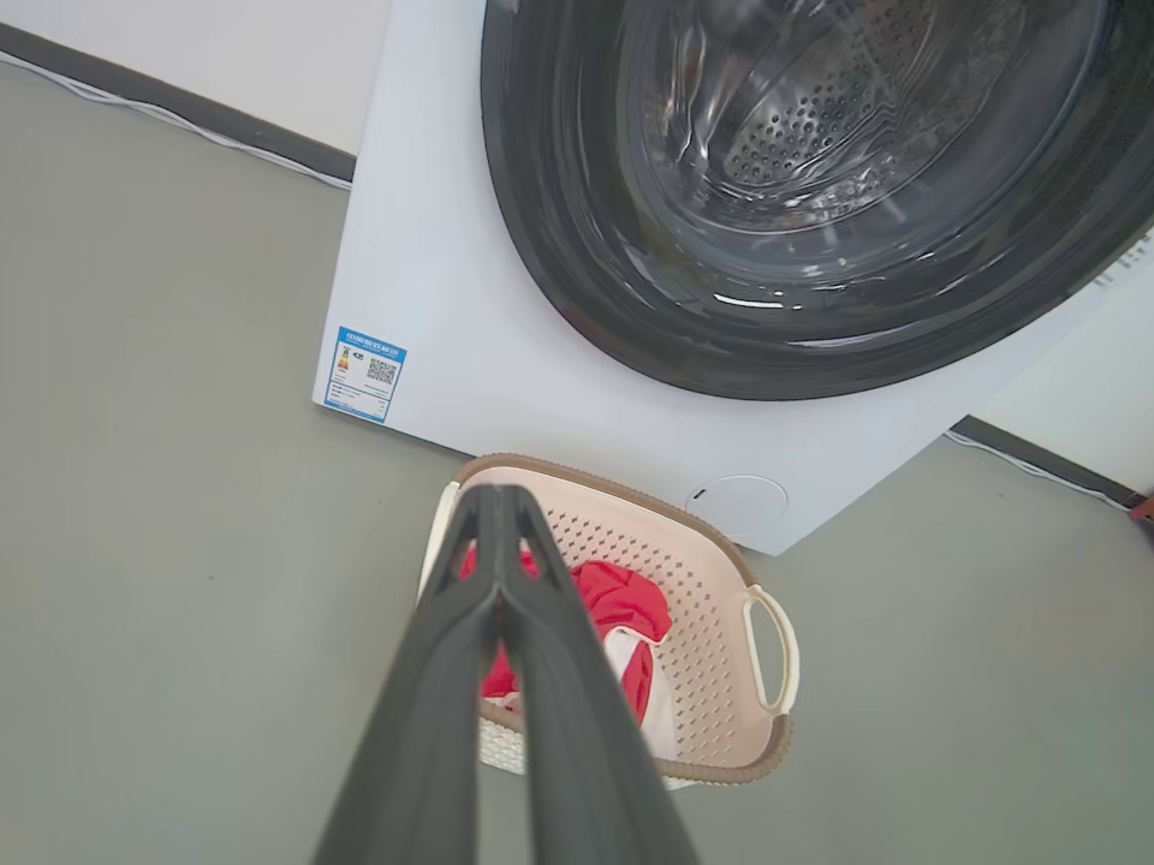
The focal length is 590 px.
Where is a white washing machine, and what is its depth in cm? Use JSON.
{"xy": [742, 220], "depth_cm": 50.4}
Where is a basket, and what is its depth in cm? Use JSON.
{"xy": [619, 526], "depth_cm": 60.0}
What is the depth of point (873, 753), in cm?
66.7
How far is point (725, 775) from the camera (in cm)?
41.8
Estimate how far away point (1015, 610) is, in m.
0.98
